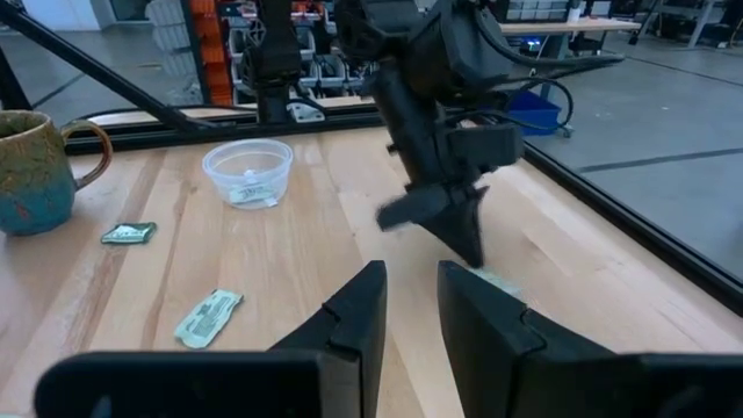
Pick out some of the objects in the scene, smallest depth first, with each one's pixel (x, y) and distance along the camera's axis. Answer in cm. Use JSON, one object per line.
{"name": "green packet", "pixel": [206, 321], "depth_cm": 31.0}
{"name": "ceramic mug", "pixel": [38, 188], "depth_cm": 37.3}
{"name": "green packet", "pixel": [124, 233], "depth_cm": 39.7}
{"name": "clear plastic container", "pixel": [245, 173], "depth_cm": 47.5}

